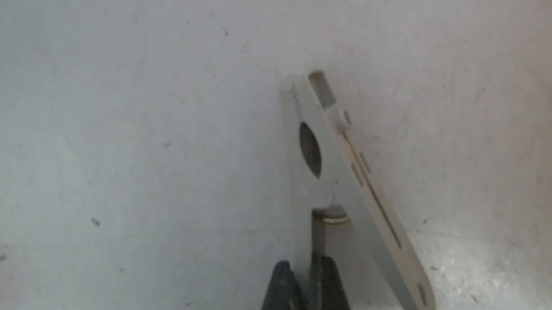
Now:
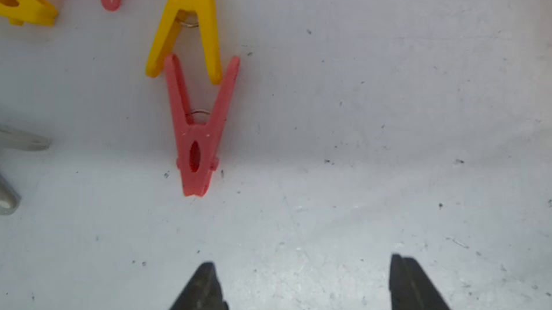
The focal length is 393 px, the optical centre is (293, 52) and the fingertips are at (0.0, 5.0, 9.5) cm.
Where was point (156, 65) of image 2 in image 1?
out of view
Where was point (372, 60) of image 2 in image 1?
[205, 269]
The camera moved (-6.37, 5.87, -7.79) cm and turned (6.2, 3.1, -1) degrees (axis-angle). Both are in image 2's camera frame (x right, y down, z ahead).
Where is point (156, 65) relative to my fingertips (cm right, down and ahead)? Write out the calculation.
In image 1: out of view, so can't triangulate
Estimated depth ≈ 16.0 cm
Right of the camera = (x − centre x) × depth / focal length = (156 − 293) × 16.0 / 393 = -5.6 cm
Down from the camera = (y − centre y) × depth / focal length = (65 − 52) × 16.0 / 393 = 0.5 cm
Offset = (right, down, depth) − fingertips = (-5.6, 0.5, 16.0) − (0.0, 5.0, 9.5) = (-5.6, -4.5, 6.5) cm
Between the fingers? no
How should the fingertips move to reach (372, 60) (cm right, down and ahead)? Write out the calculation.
In image 1: (205, 269)
Lens distortion: small
Without the rotation = (205, 269) rotated by (-6.2, -3.1, 1) degrees = (171, 330)
Shift in y = 330 − 60 = 270 px
Pixels from centre = 330 − 52 = 278 px
Depth = (focal length × move down − pixels from centre × move ahead) / shift = (393 × 5.87 − 278 × (-7.79)) / 270 = (2306.91 − (-2165.62)) / 270 = 4472.53 / 270 = 16.6 cm
Right of the camera = (x − centre x) × depth / focal length = (372 − 293) × 16.6 / 393 = 3.3 cm
Down from the camera = (y − centre y) × depth / focal length = (60 − 52) × 16.6 / 393 = 0.3 cm
Offset = (right, down, depth) − fingertips = (3.3, 0.3, 16.6) − (0.0, 5.0, 9.5) = (3.3, -4.7, 7.1) cm
Between the fingers? no
